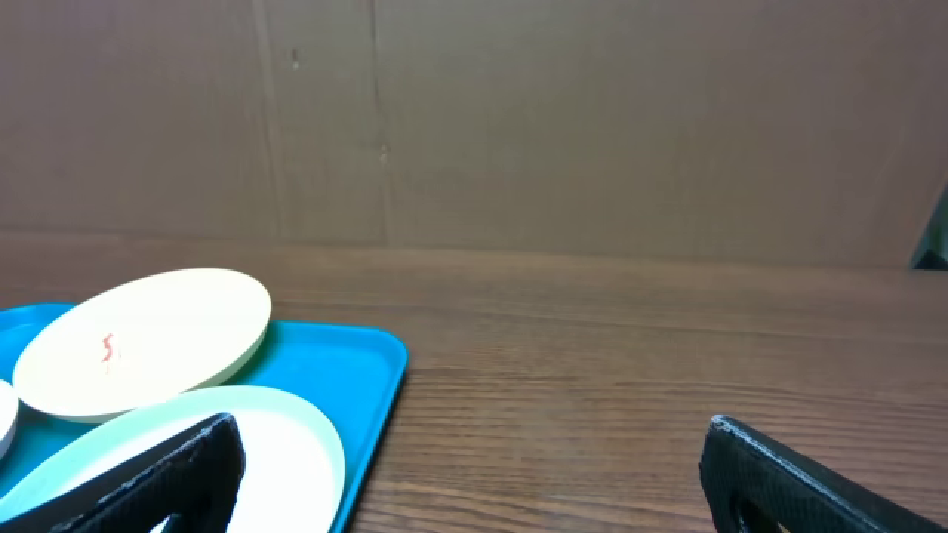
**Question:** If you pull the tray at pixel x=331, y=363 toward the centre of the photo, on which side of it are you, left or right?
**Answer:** Right.

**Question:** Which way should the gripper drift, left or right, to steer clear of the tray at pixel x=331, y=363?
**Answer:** Right.

